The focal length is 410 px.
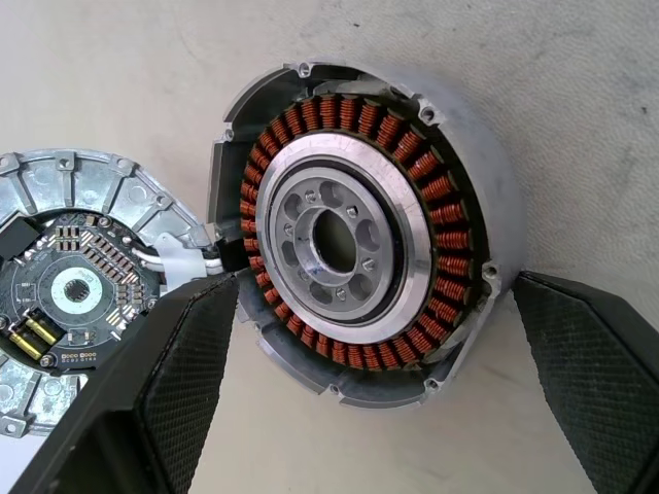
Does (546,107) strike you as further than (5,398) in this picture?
No

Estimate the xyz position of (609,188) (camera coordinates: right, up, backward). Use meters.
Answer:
(0.064, 0.014, -0.092)

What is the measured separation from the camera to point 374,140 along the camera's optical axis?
9.7 centimetres

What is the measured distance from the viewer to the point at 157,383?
60 mm

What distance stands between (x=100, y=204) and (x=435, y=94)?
0.106 metres

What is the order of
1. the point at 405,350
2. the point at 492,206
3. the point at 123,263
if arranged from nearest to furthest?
the point at 492,206
the point at 405,350
the point at 123,263

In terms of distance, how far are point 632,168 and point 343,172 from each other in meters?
0.065

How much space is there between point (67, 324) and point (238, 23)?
121 millimetres

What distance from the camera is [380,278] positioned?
0.333 ft

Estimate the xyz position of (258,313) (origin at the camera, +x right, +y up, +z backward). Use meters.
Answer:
(-0.024, -0.022, -0.138)

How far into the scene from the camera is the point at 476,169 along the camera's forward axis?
0.259ft

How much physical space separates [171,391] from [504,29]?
0.106 m

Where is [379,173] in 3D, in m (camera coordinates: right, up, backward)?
(0.011, 0.017, -0.095)

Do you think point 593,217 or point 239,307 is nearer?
point 593,217

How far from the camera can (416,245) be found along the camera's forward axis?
9.5 centimetres

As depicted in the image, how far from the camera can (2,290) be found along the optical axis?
0.126 metres

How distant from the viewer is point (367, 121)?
9.5 centimetres

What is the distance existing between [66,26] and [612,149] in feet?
0.908

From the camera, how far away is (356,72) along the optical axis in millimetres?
97

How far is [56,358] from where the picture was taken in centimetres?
12.9

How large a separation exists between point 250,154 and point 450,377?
84mm

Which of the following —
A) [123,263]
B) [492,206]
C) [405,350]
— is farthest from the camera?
[123,263]

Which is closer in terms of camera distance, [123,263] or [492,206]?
[492,206]
